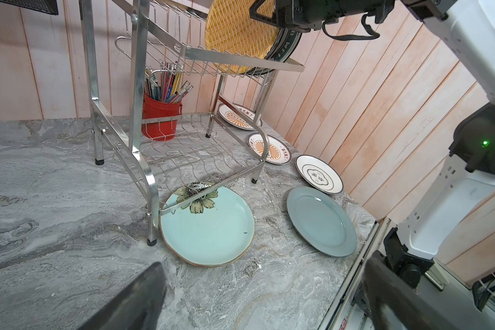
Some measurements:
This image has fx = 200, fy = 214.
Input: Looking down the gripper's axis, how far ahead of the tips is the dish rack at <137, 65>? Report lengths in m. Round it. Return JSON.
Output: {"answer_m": 0.17}
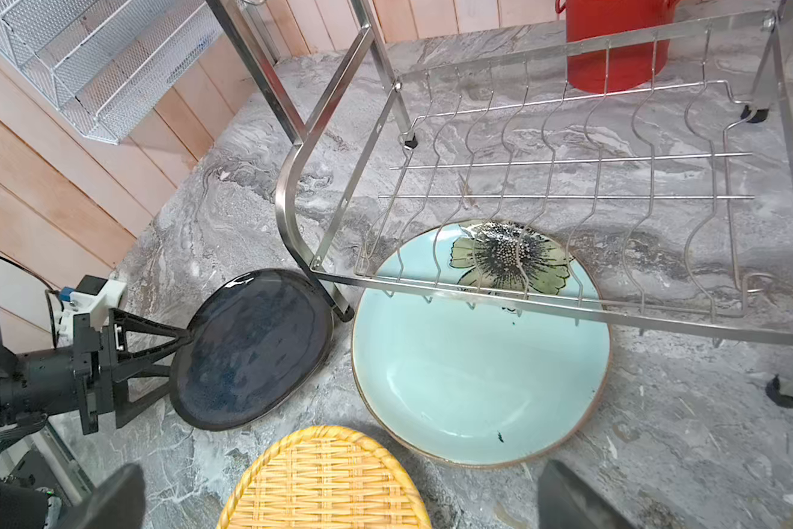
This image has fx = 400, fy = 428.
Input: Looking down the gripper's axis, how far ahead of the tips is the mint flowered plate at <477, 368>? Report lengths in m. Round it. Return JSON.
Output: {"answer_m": 0.18}
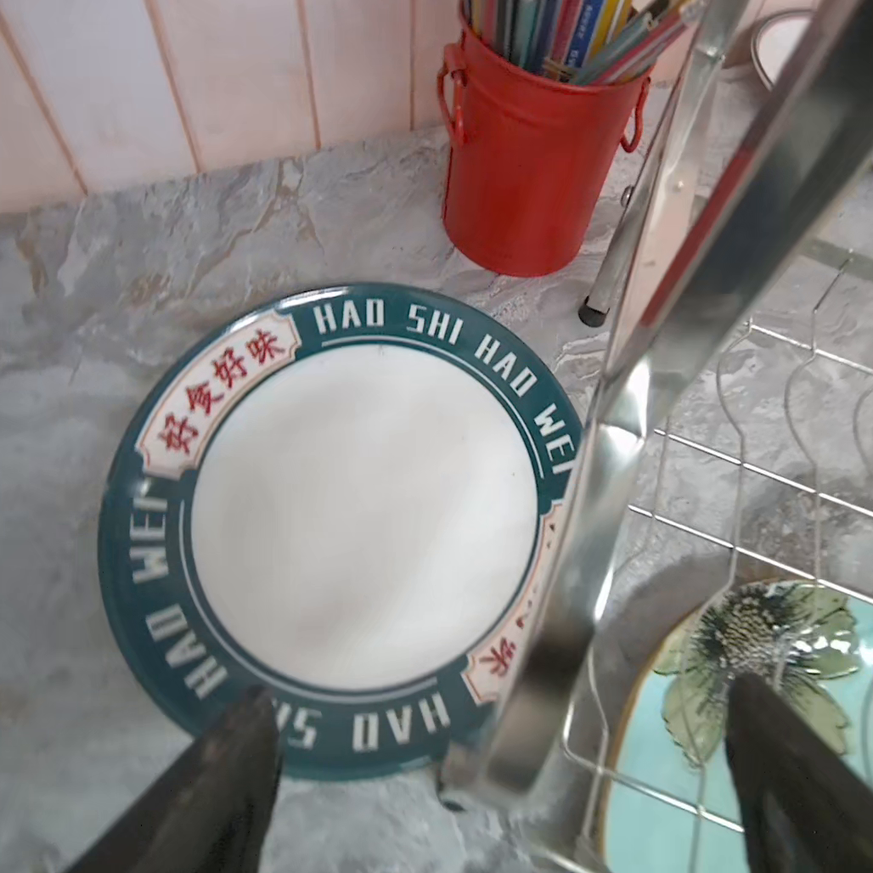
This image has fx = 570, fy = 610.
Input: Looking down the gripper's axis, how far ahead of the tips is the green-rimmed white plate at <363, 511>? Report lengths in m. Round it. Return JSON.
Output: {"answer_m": 0.15}
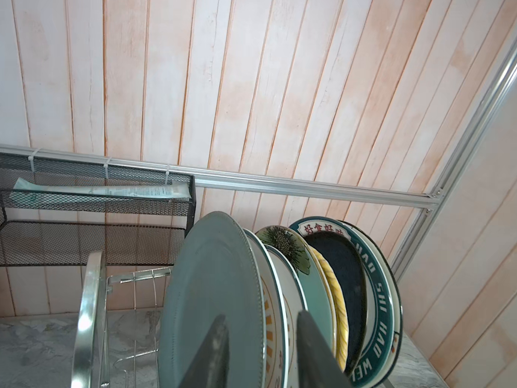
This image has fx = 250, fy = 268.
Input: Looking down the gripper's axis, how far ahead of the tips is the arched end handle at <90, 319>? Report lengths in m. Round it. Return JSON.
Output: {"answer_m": 0.07}
